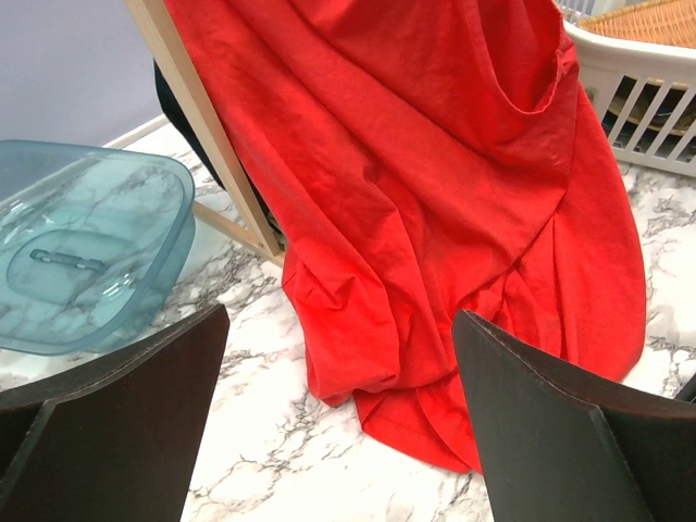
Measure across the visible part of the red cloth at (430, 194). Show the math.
Physical span ≈ 30.4 cm
Edge pixels: (291, 246), (601, 132)
Span in the image = √((601 − 291)² + (246 − 132)²) = 330 px
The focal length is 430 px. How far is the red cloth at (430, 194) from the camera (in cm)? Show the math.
Distance = focal length × physical span ÷ span in the image = 430 × 30.4 ÷ 330 = 39.6 cm
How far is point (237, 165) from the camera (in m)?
0.363
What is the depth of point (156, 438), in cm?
10.1
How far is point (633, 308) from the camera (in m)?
0.396
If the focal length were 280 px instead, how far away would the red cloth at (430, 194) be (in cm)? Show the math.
Distance = focal length × physical span ÷ span in the image = 280 × 30.4 ÷ 330 = 25.8 cm
